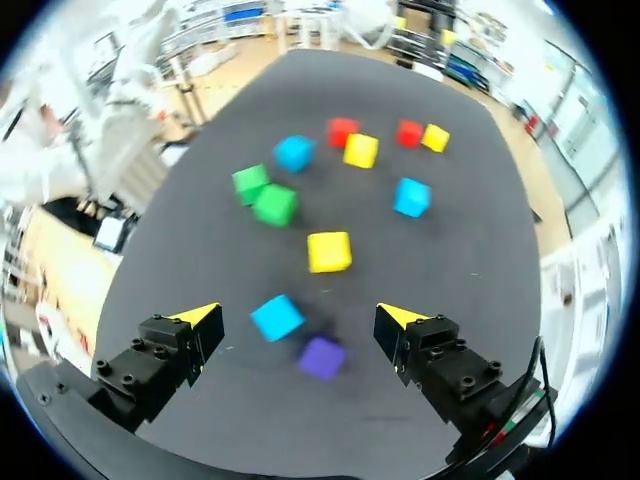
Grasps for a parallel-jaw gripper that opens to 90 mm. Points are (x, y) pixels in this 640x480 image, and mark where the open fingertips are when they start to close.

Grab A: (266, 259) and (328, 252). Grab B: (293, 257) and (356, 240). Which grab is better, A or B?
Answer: B

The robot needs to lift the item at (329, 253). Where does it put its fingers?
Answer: [[301, 260], [353, 253]]

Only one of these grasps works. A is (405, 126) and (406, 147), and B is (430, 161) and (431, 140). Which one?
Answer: A

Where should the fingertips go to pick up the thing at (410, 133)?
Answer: [[393, 131], [422, 143]]

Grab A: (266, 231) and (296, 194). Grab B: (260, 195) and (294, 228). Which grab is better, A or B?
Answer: A

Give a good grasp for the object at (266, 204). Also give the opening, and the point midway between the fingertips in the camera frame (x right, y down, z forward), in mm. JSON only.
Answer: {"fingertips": [[251, 229], [301, 193]], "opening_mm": 69, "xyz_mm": [-31, -24, 231]}

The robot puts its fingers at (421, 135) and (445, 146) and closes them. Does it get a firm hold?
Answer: Yes

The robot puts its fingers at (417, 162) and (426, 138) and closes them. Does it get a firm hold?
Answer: No

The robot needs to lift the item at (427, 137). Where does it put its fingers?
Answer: [[413, 130], [452, 152]]

